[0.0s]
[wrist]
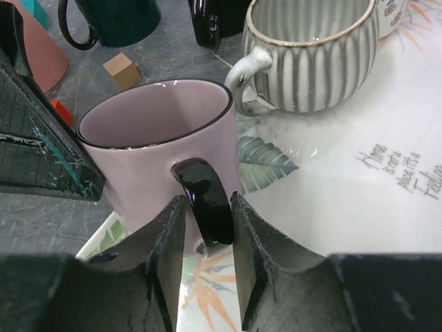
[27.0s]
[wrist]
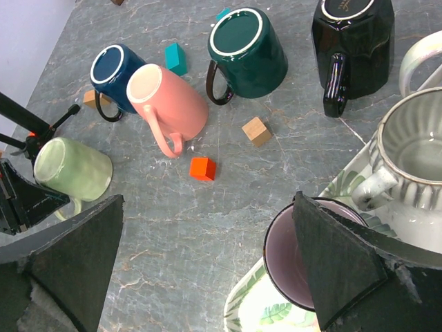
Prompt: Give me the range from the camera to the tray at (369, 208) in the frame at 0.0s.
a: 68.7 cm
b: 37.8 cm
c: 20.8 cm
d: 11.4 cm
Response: c

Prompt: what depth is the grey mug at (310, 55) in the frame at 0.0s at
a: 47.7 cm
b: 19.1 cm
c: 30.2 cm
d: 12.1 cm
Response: b

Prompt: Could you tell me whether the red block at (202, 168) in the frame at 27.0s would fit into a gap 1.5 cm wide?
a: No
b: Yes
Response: a

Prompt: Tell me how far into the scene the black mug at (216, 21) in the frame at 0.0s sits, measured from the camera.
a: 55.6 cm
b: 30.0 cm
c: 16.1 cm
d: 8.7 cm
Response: b

